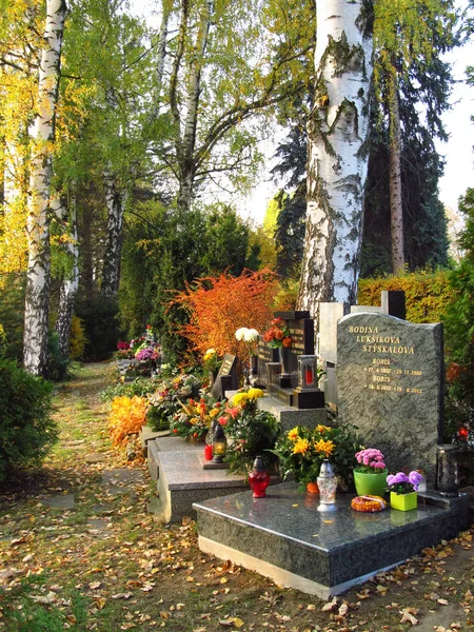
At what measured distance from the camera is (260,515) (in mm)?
4289

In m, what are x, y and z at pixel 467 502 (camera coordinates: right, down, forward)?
(1.68, 1.36, 4.58)

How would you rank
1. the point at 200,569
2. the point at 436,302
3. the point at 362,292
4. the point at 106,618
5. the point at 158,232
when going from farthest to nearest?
the point at 158,232 > the point at 362,292 > the point at 436,302 > the point at 200,569 > the point at 106,618

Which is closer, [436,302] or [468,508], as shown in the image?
[468,508]

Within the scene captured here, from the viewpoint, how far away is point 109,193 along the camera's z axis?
18891mm

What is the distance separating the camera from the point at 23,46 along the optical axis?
44.2ft

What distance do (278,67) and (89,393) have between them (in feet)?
27.1

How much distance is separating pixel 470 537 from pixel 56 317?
17502 mm

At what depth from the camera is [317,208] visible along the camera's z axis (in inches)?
268

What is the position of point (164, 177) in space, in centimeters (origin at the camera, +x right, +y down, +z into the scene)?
(-310, -595, 2698)

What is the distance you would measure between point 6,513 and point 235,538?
2.38 meters

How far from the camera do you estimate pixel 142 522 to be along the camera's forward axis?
17.2 ft

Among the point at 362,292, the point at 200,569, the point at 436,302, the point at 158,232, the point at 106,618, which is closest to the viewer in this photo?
the point at 106,618

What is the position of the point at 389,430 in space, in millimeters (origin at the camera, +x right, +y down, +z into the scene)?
(1216, 913, 5023)

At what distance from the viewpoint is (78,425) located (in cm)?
972

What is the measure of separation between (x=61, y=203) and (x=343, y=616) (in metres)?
14.0

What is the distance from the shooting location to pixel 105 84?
16672mm

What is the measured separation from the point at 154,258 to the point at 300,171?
9.85 metres

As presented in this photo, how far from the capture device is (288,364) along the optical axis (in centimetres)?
648

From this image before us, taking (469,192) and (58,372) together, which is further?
(58,372)

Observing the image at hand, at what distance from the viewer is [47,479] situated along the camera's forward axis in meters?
6.55

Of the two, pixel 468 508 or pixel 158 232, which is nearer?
pixel 468 508

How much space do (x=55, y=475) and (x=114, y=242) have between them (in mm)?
12890
